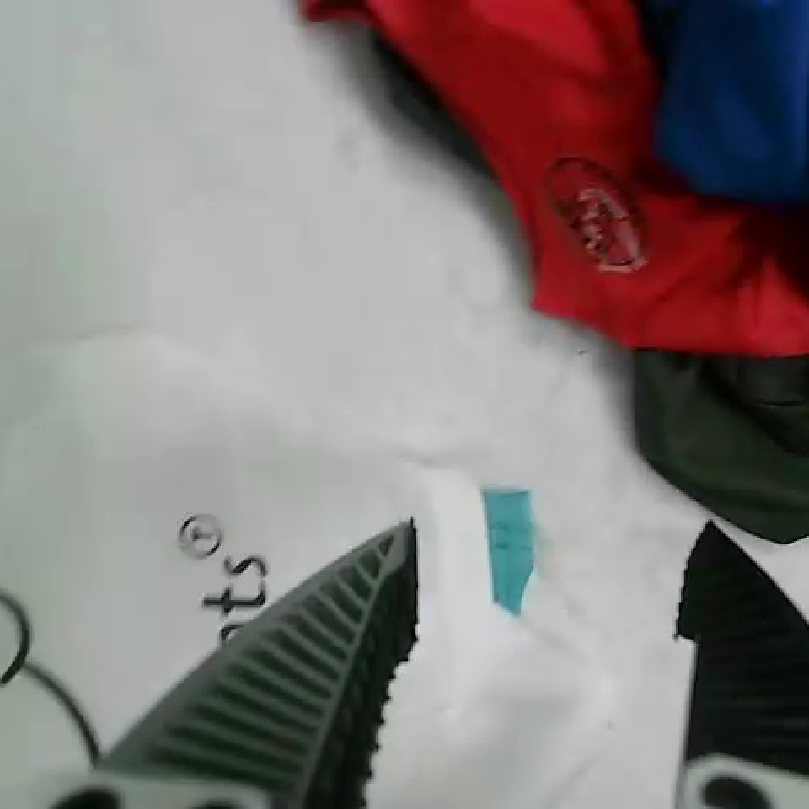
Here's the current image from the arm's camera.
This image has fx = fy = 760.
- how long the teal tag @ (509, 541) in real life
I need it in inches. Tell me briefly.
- The estimated length of the teal tag @ (509, 541) is 1.6 in.
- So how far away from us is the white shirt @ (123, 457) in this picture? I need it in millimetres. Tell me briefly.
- From the viewpoint of this photo, the white shirt @ (123, 457) is 272 mm away.
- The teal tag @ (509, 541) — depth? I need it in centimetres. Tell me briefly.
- Seen from the camera, the teal tag @ (509, 541) lies at a depth of 23.8 cm.
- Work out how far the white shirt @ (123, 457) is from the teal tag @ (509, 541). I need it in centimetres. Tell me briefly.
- The real-world distance between the white shirt @ (123, 457) and the teal tag @ (509, 541) is approximately 14.2 cm.
